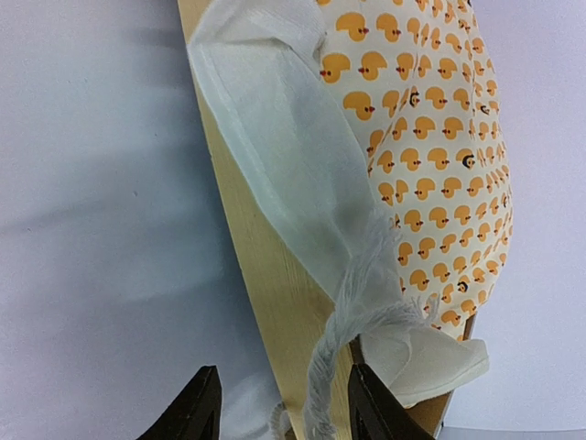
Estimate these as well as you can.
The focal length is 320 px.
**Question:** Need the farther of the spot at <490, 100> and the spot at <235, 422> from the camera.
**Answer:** spot at <490, 100>

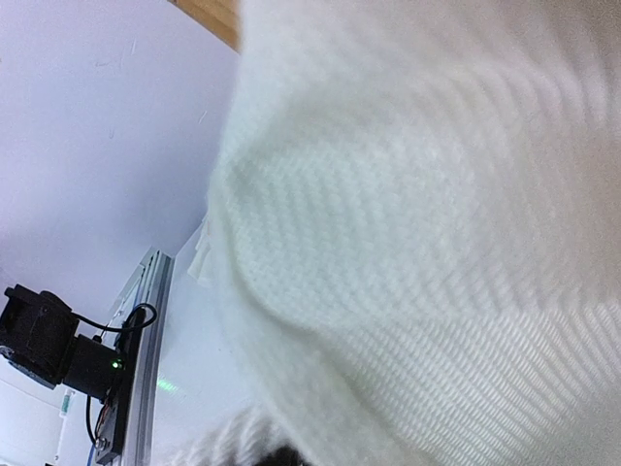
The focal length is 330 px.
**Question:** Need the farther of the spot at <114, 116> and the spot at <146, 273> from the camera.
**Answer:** spot at <146, 273>

